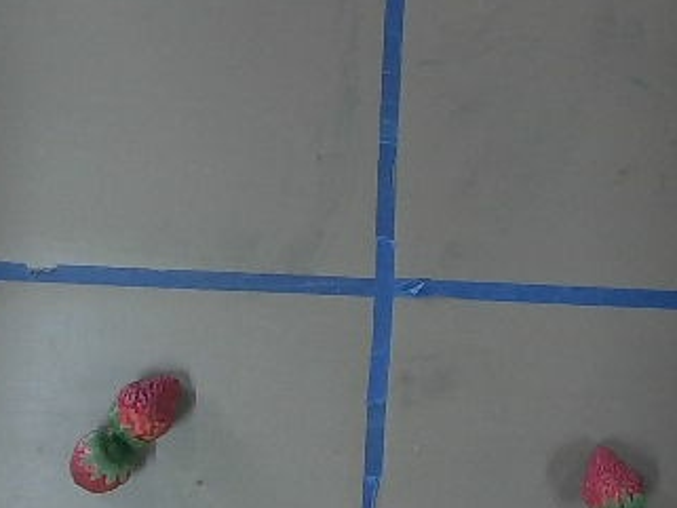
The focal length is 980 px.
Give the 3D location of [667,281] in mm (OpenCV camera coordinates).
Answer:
(172, 14, 512)

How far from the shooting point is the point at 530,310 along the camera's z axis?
0.514 meters

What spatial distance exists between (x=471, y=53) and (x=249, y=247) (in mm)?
153

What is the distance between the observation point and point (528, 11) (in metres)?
0.507

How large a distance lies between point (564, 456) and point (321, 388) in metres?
0.133

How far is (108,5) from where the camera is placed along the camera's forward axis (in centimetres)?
50.9

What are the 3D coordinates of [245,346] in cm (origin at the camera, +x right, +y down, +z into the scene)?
(-4.9, 4.9, 51.6)

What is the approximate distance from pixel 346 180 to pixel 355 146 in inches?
0.71

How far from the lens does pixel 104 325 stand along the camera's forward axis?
0.516 meters

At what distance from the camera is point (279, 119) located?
511 mm

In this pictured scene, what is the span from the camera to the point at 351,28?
509 millimetres

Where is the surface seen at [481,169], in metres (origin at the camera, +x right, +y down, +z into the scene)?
(0.075, -0.044, 0.511)

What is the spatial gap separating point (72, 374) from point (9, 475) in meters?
0.064

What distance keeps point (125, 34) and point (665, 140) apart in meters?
0.287

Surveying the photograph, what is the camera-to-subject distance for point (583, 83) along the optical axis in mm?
508

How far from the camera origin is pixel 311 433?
0.517m

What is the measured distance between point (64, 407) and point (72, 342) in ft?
0.115

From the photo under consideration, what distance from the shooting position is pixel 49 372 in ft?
1.698
